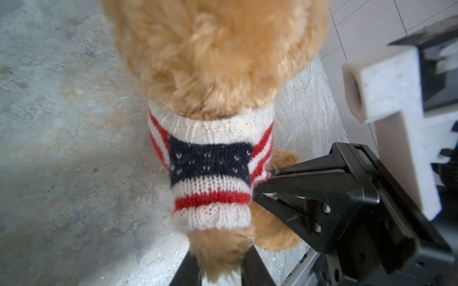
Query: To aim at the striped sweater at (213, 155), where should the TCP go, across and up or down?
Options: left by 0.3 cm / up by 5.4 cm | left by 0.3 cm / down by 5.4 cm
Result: left by 0.3 cm / up by 5.4 cm
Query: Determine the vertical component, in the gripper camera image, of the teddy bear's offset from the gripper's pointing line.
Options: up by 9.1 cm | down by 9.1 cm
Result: up by 9.1 cm
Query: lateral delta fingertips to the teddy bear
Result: left by 0.3 cm
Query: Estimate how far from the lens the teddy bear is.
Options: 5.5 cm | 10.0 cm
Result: 5.5 cm
